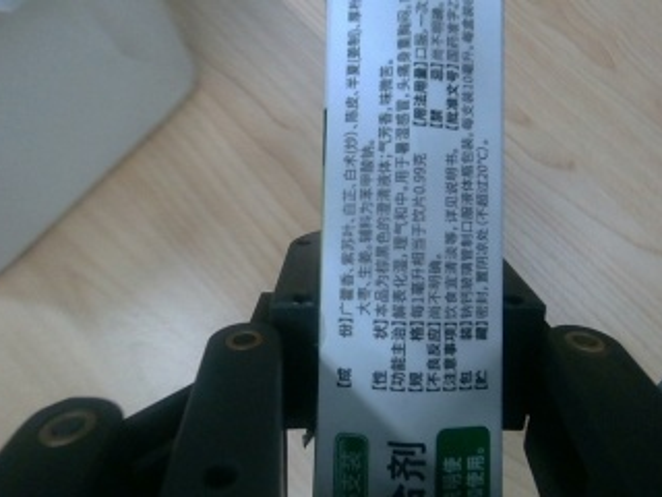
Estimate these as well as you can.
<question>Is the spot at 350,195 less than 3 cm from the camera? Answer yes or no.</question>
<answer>no</answer>
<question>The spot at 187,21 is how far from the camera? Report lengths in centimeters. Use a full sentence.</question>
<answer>In camera coordinates, the spot at 187,21 has a depth of 23.8 cm.</answer>
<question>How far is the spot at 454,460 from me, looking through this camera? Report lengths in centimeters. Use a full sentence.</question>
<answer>The camera sees the spot at 454,460 at a depth of 6.9 cm.</answer>
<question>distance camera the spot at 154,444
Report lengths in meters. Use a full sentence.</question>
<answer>From the viewpoint of this photo, the spot at 154,444 is 0.067 m away.</answer>
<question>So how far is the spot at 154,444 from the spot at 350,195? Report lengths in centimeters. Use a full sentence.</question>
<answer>In the real scene, the spot at 154,444 and the spot at 350,195 are separated by 4.8 cm, point to point.</answer>
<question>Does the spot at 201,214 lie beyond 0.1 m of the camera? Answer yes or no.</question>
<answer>yes</answer>
